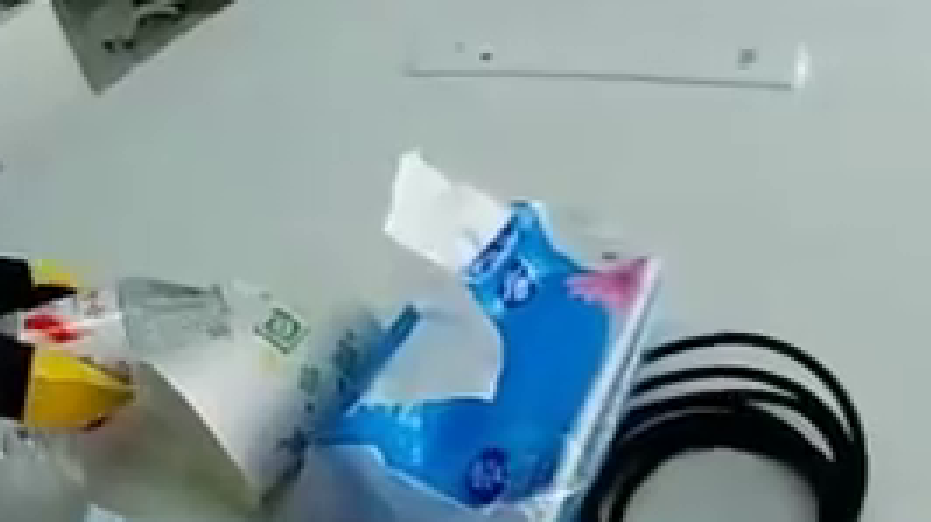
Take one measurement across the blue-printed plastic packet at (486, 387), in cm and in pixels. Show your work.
Physical span ≈ 8.0 cm
Opposite edges: (377, 350), (609, 429)
Apparent span = √((609 - 377)² + (429 - 350)²) = 245 px
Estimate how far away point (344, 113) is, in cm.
54.9
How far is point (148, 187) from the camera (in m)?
0.535
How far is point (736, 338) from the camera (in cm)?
25.9
